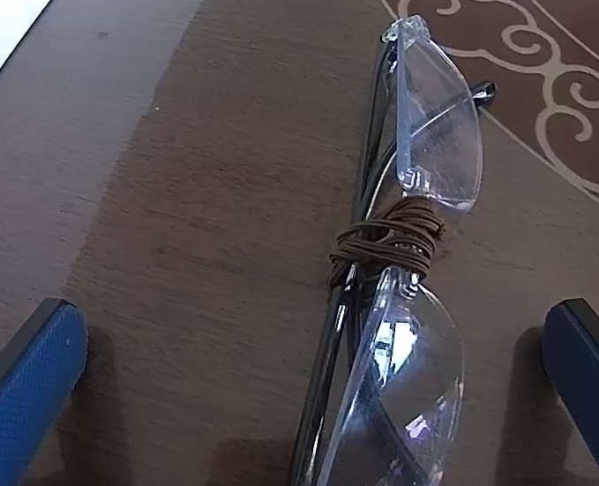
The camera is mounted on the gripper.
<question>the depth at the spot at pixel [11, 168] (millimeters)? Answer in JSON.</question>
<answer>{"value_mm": 142}</answer>
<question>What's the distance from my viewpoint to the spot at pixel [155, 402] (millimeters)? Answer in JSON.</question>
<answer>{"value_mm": 115}</answer>
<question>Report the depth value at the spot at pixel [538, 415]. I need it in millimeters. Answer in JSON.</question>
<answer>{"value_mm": 110}</answer>
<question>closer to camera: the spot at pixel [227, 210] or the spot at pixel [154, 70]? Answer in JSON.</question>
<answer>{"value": "spot at pixel [227, 210]"}</answer>
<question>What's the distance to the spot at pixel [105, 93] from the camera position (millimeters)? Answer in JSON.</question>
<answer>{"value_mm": 153}</answer>
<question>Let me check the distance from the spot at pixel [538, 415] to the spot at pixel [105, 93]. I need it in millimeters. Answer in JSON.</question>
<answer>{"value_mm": 146}</answer>
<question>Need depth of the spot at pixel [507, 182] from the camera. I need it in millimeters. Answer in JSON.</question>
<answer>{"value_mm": 137}</answer>
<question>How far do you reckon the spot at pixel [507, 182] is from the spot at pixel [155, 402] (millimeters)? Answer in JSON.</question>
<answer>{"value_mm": 103}</answer>
